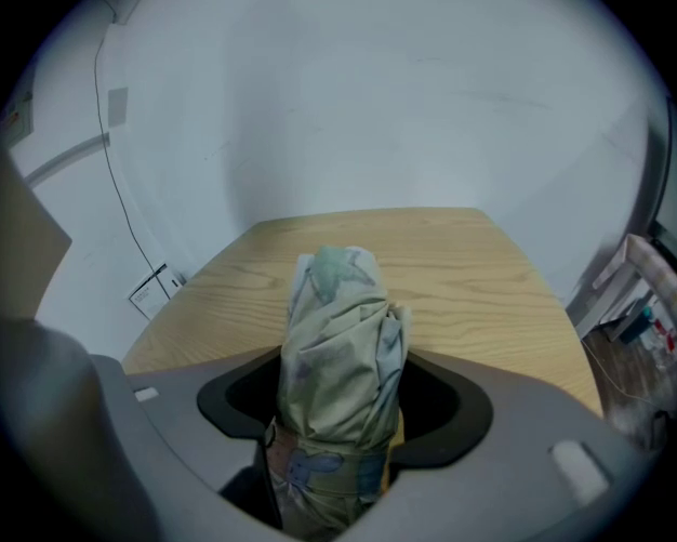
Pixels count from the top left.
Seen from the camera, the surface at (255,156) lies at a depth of 0.332 m.
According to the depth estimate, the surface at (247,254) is 0.315 m from the camera.
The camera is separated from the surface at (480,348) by 0.097 m.
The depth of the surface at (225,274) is 0.275 m.
